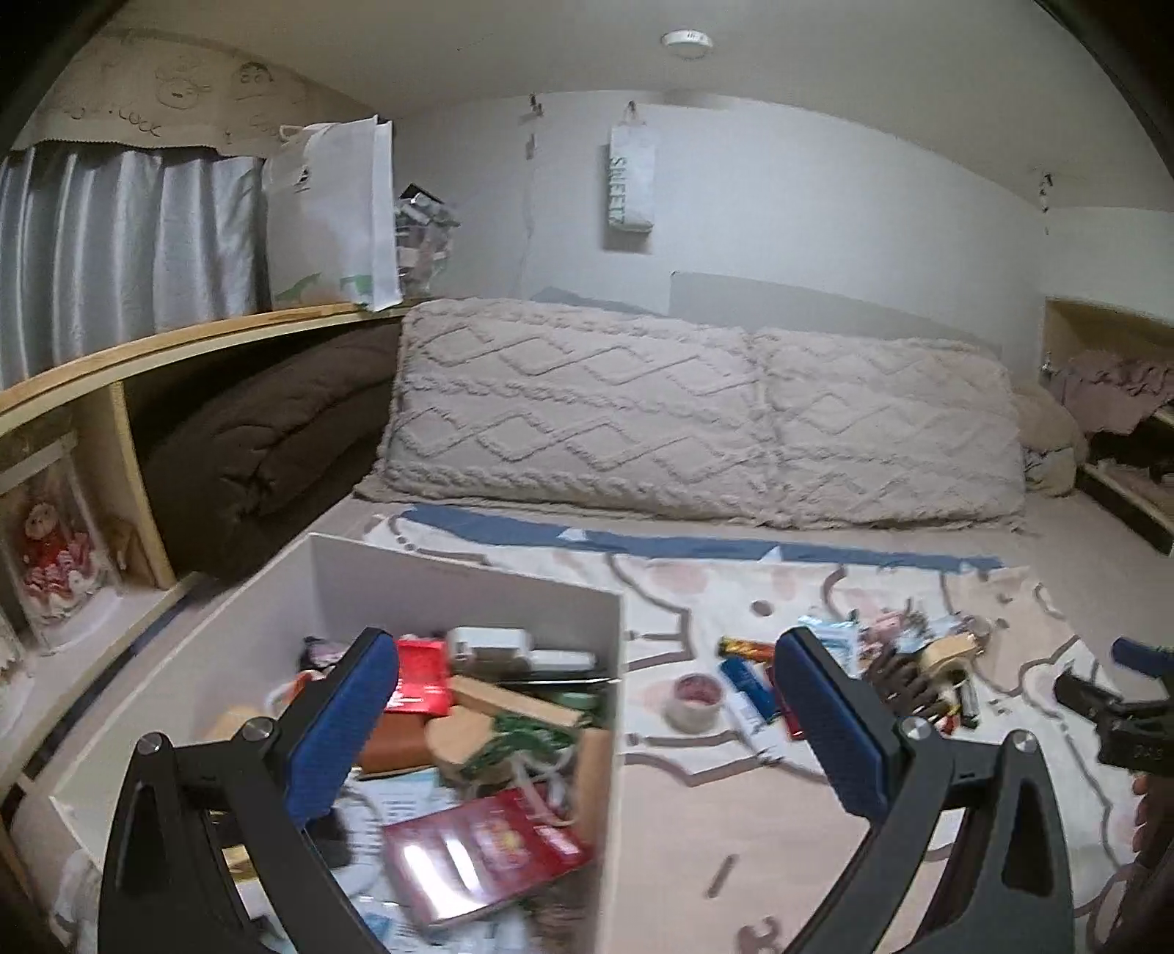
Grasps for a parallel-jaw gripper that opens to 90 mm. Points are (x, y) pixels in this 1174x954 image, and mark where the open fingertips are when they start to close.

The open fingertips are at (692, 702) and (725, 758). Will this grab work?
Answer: No

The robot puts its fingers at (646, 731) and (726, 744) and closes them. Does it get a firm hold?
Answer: No

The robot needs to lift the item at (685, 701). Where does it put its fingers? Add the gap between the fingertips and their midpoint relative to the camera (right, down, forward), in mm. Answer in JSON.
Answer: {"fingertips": [[657, 699], [731, 713]], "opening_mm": 62, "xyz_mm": [92, 164, 335]}

